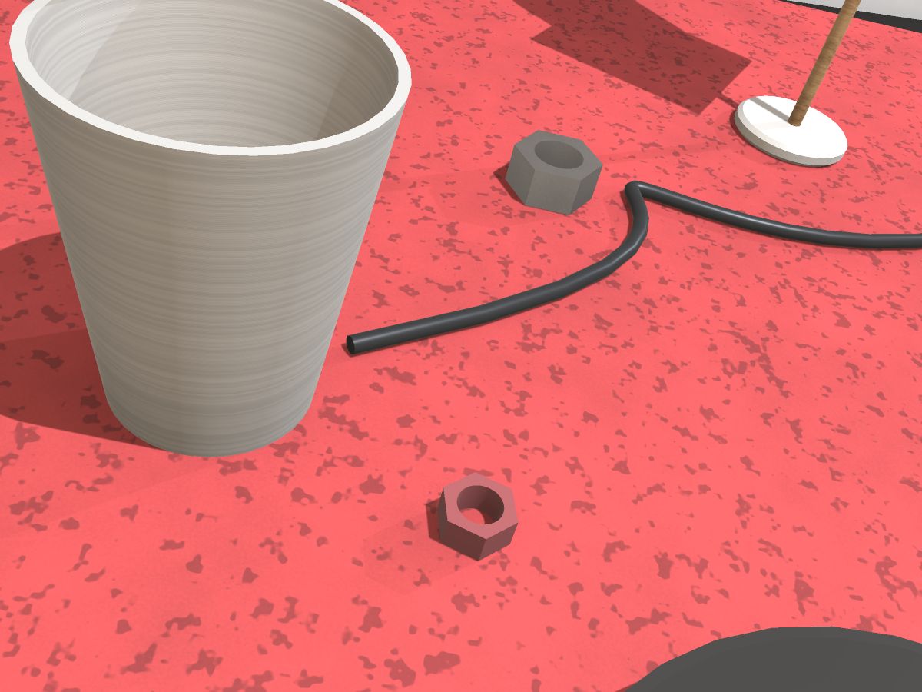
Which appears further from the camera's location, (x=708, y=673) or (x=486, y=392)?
(x=486, y=392)

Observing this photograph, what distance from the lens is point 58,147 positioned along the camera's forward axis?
0.194 metres

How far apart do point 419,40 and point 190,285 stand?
0.302 metres

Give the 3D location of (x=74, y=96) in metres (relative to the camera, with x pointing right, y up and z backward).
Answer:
(-0.094, 0.060, -0.231)

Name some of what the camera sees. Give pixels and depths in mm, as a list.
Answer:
- nut (482, 500): 264 mm

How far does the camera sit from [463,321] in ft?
1.041

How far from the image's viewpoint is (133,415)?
0.255 meters

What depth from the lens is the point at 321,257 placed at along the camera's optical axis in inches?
8.65

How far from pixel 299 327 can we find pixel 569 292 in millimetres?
134

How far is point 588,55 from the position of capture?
0.500 metres

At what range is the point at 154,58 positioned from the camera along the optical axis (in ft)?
0.810

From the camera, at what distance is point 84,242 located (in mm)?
212

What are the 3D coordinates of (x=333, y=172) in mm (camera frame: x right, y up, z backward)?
(-27, 36, -200)

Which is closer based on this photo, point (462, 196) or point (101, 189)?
point (101, 189)

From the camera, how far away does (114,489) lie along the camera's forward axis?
249 millimetres

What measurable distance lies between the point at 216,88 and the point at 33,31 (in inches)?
2.28

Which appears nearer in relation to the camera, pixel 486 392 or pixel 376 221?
pixel 486 392

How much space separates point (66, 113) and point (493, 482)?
142 mm
